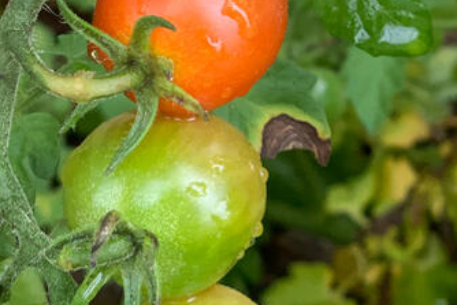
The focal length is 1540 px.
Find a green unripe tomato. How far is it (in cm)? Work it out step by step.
Pixel: (174, 194)
Edges: (70, 156), (259, 224)
Apparent span = √((259 − 70)² + (224 − 156)²) = 201 px
Actual span ≈ 3.4 cm
Depth = focal length × actual span ÷ apparent span = 1540 × 3.4 ÷ 201 = 26.0 cm
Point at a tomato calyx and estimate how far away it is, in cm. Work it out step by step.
Pixel: (118, 80)
Edges: (18, 48), (207, 112)
Apparent span = √((207 − 18)² + (112 − 48)²) = 200 px
Actual span ≈ 3.2 cm
Depth = focal length × actual span ÷ apparent span = 1540 × 3.2 ÷ 200 = 24.6 cm
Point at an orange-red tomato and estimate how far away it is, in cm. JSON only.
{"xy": [199, 7], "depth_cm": 26.3}
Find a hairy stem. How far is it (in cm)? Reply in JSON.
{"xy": [8, 75], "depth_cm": 25.3}
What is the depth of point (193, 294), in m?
0.267
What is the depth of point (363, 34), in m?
0.307
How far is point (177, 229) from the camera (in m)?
0.258
